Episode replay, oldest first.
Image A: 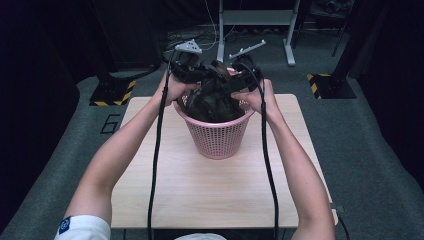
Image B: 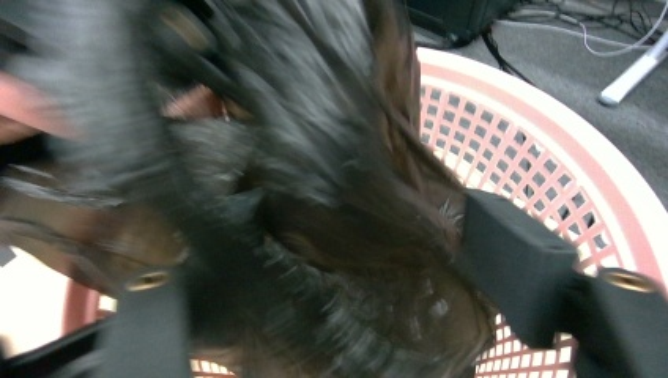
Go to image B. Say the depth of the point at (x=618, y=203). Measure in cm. 15.9 cm
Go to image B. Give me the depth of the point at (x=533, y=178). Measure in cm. 20.5 cm
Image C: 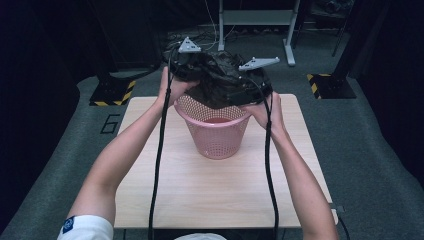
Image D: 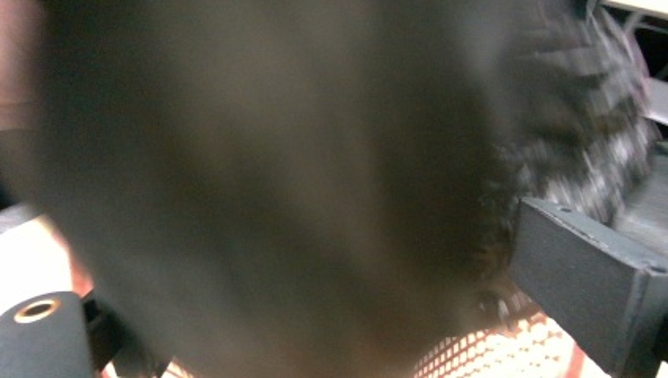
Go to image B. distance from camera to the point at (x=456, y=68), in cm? 21.1 cm
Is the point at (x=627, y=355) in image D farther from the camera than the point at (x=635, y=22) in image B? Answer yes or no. no
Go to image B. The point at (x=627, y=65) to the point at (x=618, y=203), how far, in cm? 182.9 cm
